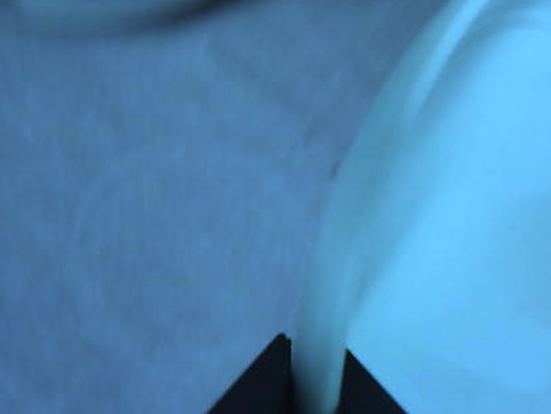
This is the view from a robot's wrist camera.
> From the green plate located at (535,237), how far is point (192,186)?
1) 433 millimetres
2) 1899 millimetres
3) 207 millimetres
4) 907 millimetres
3)
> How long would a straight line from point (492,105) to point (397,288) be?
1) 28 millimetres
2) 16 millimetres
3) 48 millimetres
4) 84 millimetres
3)
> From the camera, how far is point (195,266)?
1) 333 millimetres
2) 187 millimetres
1)
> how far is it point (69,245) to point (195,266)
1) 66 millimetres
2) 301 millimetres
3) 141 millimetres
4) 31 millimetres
1)
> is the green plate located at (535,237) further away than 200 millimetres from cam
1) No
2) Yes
1)
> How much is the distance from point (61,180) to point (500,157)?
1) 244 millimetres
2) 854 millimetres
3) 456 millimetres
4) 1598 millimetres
1)
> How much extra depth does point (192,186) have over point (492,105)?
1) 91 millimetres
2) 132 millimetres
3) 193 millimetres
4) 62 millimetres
3)
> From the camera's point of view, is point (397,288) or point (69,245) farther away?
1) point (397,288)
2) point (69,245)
2)
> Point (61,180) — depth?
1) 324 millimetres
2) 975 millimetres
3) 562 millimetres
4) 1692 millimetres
1)
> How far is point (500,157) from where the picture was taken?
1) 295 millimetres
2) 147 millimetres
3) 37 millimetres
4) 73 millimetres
2)
